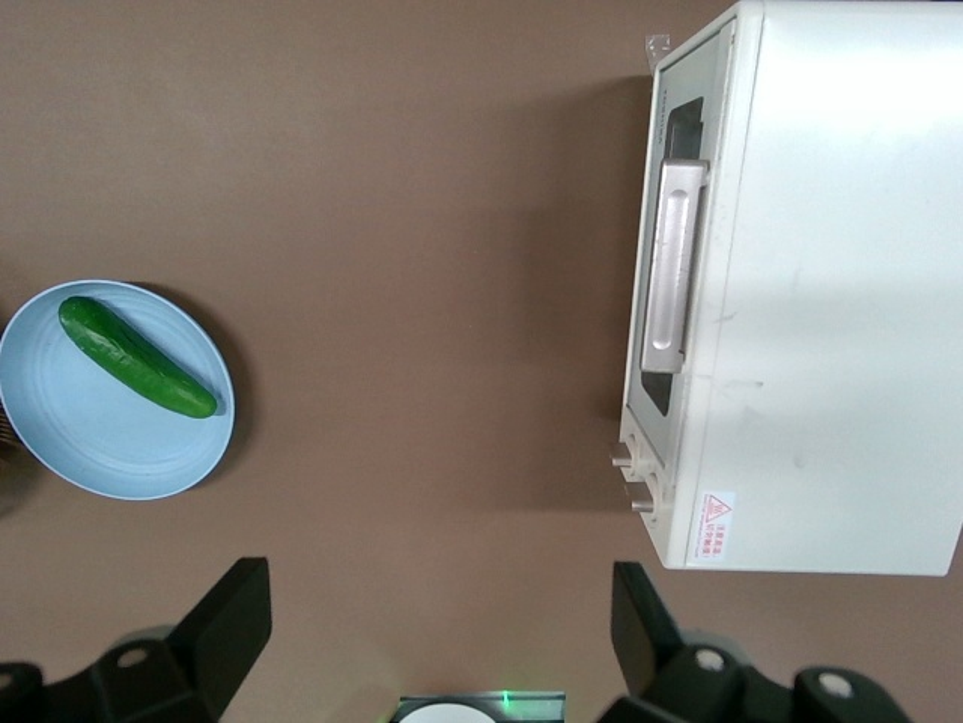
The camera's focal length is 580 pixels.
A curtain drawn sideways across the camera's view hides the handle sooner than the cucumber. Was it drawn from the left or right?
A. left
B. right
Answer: B
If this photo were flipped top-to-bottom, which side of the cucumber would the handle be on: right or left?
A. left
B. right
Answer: B
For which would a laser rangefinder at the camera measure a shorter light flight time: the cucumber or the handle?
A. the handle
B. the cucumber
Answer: A
